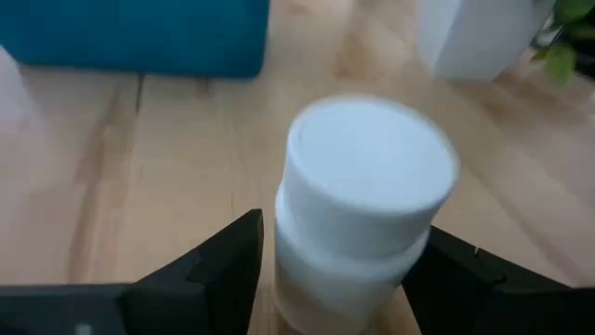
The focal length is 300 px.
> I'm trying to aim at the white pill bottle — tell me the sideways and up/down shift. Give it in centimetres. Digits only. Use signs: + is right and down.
[0.4, -3.5]
